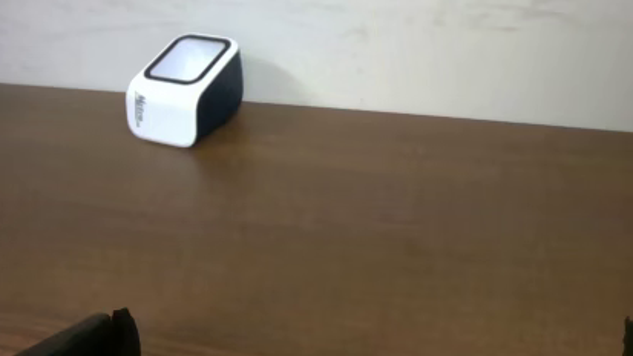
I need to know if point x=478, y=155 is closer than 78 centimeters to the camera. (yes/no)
yes
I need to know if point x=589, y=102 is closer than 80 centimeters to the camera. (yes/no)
yes
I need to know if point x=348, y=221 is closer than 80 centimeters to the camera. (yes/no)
yes
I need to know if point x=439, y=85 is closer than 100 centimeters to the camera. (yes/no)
yes
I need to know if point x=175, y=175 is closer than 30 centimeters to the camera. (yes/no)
no
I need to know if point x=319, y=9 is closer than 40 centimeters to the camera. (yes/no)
no
